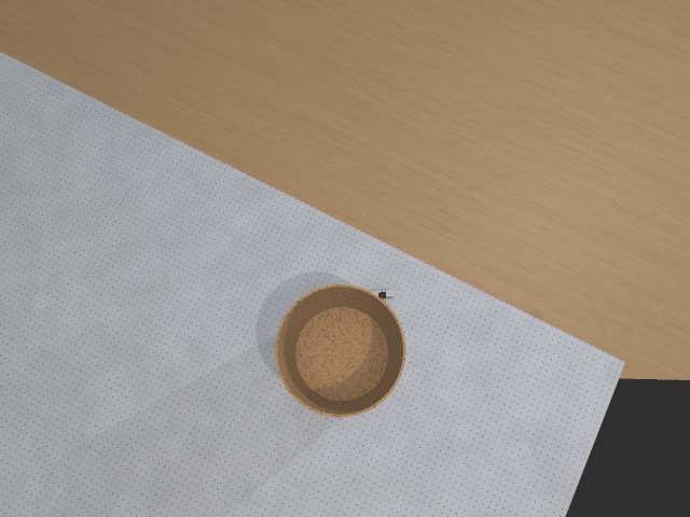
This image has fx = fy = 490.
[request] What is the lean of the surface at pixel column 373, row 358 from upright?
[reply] approximately 90 degrees
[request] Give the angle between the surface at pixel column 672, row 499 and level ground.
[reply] approximately 90 degrees
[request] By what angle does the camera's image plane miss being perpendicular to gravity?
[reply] approximately 13 degrees
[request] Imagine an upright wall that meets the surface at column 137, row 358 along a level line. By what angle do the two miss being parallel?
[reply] approximately 90 degrees
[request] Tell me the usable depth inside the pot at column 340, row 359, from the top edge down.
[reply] approximately 0.153 m
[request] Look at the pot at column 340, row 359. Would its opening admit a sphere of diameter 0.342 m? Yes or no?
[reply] no
